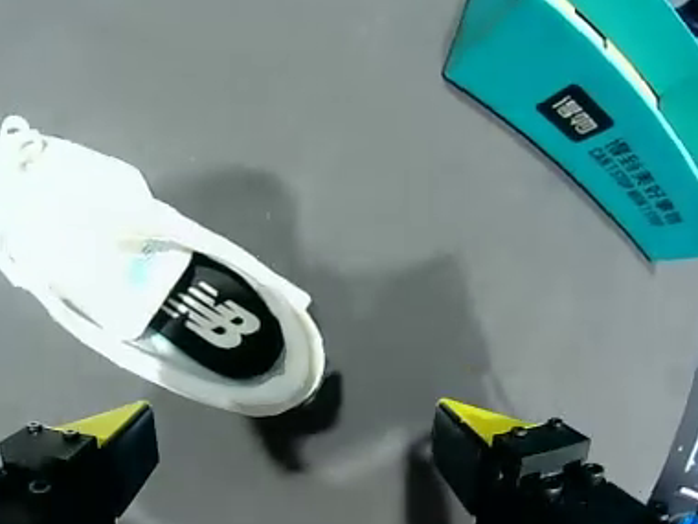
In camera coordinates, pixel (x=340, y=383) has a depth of 28cm.
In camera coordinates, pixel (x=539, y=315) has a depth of 33cm.
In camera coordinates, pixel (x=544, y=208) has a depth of 35cm.
